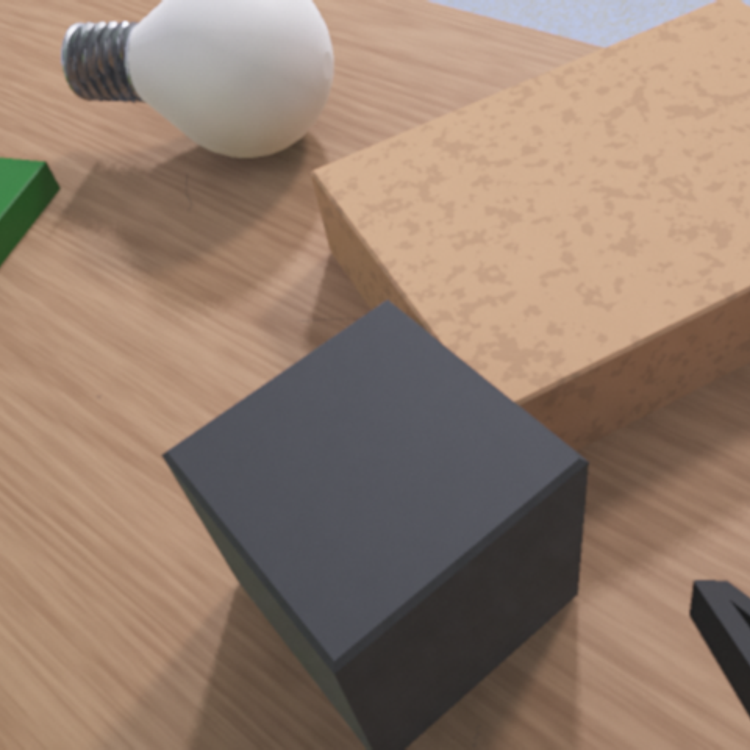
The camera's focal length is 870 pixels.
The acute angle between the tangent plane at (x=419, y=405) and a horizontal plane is 0 degrees.
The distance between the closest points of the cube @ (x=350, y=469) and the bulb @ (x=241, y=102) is 11.3 centimeters.
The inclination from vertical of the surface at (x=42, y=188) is 0 degrees.
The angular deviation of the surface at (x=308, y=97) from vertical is 7 degrees.
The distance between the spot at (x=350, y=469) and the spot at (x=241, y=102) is 15.2 centimeters.
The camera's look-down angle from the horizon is 50 degrees.
